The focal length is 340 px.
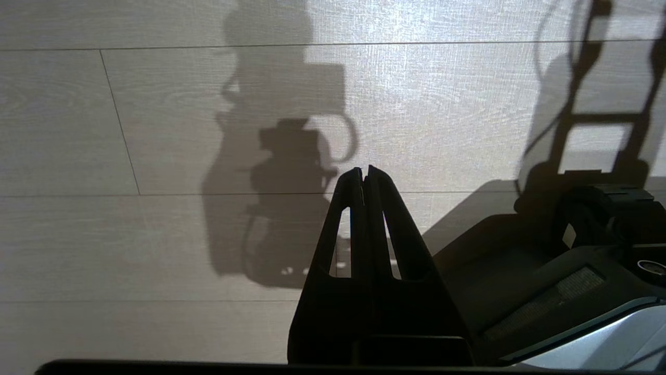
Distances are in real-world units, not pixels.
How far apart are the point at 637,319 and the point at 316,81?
379 millimetres

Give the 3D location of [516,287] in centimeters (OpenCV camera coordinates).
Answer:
(18.5, 10.0, 34.4)

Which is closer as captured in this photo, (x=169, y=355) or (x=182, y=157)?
(x=182, y=157)

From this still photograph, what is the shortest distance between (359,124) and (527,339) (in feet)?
0.96

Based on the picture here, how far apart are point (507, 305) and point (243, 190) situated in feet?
1.16

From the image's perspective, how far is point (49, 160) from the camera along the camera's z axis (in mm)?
467

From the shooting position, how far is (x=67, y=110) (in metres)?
0.44

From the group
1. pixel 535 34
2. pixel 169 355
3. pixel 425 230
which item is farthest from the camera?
pixel 169 355

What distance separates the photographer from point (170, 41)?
0.40m

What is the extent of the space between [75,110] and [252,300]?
373mm

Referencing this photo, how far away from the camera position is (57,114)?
1.443ft

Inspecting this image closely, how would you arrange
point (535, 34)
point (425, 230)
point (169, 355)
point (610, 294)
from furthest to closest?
point (169, 355)
point (425, 230)
point (535, 34)
point (610, 294)

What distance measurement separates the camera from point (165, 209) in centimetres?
49.5

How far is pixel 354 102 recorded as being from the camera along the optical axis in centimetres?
43.0

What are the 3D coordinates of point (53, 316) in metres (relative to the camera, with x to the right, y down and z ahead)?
(-0.494, 0.222, 0.587)

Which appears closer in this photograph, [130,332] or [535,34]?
[535,34]

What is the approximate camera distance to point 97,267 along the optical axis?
0.54m

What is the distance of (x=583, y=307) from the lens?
0.27m

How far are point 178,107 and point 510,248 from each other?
49.7 cm

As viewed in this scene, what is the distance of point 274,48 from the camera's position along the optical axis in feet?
1.33

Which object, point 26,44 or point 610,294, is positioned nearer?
point 610,294

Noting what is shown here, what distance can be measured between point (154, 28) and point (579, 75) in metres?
0.52

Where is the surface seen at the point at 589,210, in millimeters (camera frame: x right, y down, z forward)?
(303, 25, 404)
